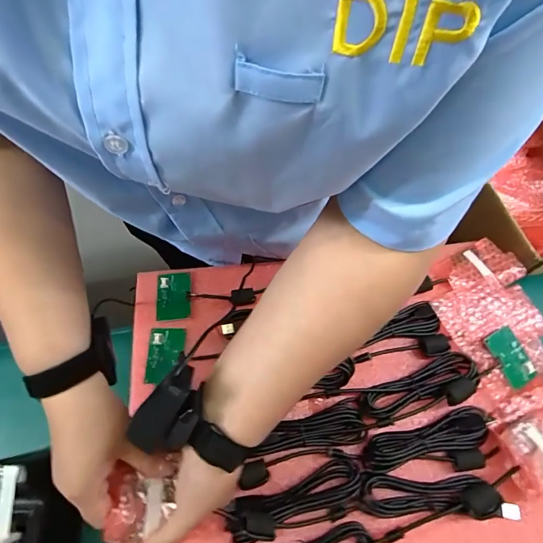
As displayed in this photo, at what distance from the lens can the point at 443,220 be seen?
24.1 centimetres

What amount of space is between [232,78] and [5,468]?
0.393 m

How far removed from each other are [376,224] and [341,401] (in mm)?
270

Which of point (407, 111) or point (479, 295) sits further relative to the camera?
point (479, 295)

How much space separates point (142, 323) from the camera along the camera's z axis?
0.487 metres

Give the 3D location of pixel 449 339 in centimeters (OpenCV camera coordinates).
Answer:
(22.1, 8.4, 47.0)

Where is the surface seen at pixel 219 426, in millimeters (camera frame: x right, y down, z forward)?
(-41, 122, 297)

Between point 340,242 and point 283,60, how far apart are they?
0.145m

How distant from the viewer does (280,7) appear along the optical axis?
0.448 feet

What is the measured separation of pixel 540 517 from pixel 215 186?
0.474m

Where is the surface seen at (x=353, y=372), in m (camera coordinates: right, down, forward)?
(0.099, 0.123, 0.457)

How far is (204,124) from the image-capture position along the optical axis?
0.172 metres

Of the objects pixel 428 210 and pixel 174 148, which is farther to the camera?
pixel 428 210

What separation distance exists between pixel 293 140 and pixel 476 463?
0.424 m

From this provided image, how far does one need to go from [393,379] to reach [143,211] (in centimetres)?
34.6

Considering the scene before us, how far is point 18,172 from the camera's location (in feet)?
0.998

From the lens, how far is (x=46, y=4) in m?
0.156

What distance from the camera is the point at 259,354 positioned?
0.287 m

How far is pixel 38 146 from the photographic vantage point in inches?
8.66

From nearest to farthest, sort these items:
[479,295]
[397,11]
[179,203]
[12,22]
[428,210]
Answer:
[397,11]
[12,22]
[428,210]
[179,203]
[479,295]

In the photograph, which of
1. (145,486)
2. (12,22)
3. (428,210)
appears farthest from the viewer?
(145,486)

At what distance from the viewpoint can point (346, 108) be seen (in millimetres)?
161

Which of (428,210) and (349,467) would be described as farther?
(349,467)
